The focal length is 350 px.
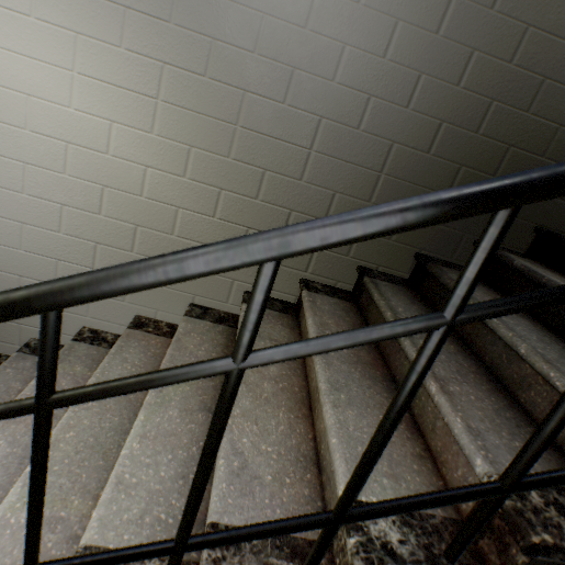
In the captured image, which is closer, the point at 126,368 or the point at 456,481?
the point at 456,481

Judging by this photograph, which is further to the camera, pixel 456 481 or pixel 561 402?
pixel 456 481

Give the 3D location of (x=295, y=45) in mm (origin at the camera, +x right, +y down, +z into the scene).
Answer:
(61, -1125, 1610)

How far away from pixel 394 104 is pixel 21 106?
1.85 meters

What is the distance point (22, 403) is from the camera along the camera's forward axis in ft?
2.00

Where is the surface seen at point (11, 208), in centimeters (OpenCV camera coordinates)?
(-148, -40, 189)

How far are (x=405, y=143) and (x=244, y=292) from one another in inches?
48.0

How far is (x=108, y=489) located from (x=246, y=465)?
0.42m

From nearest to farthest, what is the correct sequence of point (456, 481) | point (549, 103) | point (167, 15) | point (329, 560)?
point (329, 560) → point (456, 481) → point (167, 15) → point (549, 103)

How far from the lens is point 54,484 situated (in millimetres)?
1206

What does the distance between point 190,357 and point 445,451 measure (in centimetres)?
114

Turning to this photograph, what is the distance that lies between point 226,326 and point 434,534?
1.40 meters

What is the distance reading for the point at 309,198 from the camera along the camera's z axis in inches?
75.4

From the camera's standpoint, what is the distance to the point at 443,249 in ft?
6.78

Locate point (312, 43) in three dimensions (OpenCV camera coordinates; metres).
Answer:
(0.14, -1.13, 1.61)

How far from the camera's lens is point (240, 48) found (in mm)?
1609

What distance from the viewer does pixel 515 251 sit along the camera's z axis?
2.06 m

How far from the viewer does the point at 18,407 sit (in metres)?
0.61

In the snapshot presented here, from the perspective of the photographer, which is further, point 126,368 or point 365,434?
point 126,368

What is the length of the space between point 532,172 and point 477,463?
75 cm

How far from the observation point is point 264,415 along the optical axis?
1.29 m

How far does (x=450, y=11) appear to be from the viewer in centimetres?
157

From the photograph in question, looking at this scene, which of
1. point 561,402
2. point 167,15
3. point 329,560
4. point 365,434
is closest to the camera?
point 561,402
